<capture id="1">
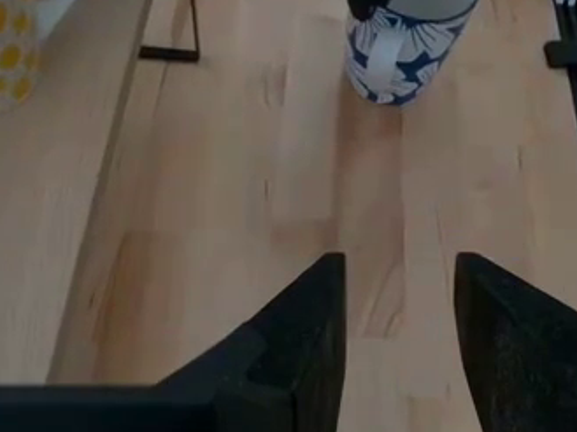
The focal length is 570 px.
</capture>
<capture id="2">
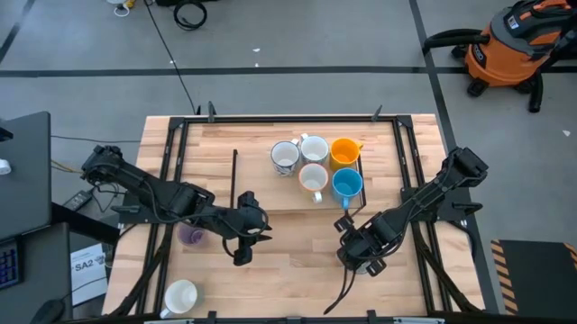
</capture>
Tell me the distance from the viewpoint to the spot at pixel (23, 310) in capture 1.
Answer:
21.5 cm
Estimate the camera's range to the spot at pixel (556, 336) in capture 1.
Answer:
6.8 cm
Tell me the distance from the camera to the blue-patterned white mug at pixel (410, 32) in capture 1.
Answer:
35.6 cm
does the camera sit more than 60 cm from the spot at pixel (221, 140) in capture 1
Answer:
No
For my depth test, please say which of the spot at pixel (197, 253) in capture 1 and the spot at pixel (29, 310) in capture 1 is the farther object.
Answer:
The spot at pixel (197, 253) in capture 1
